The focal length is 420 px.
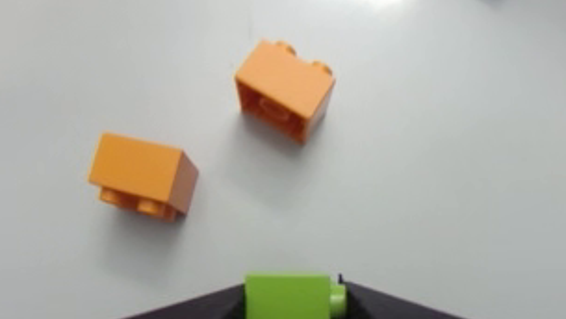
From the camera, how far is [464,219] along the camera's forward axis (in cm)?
16.6

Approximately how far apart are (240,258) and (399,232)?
6.5 cm

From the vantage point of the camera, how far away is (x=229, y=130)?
175 millimetres

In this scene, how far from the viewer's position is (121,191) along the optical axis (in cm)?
14.1

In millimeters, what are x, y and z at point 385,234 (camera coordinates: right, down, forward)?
(41, 30, 164)

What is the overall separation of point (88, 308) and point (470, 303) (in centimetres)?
16.0

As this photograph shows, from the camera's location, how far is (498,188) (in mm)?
170

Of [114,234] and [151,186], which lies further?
[114,234]

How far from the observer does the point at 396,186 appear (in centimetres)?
17.0

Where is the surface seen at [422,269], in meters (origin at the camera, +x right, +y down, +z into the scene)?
(0.057, 0.045, 0.161)

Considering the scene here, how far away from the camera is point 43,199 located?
16.6 cm

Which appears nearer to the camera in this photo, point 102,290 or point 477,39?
point 102,290

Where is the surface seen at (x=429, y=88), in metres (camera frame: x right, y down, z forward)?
(0.067, -0.033, 0.182)

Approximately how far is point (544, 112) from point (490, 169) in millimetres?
48

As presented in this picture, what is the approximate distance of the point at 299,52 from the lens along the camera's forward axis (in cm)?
18.6

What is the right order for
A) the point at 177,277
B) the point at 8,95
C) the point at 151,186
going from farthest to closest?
1. the point at 8,95
2. the point at 177,277
3. the point at 151,186

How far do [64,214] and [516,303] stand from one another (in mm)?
202

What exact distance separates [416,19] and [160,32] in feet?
0.406

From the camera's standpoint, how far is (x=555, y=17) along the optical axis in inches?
7.77

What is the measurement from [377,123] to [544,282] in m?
0.107

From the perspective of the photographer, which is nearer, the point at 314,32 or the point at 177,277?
the point at 177,277

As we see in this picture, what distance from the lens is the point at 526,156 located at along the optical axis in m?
0.174

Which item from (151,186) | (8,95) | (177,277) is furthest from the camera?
(8,95)
